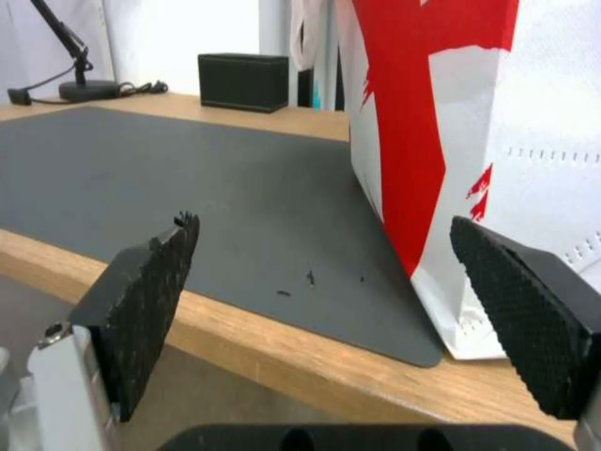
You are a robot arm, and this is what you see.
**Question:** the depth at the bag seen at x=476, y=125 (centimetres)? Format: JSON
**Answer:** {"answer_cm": 15.6}

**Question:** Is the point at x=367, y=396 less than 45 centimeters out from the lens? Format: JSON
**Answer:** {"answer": true}

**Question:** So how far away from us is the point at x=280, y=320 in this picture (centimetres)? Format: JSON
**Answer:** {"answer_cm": 22.4}

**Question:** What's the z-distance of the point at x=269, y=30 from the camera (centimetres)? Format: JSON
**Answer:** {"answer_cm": 86.9}

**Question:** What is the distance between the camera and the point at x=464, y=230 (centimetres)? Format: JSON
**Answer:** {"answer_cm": 11.9}

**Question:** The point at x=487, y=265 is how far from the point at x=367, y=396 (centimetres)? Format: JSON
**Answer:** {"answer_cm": 10.7}

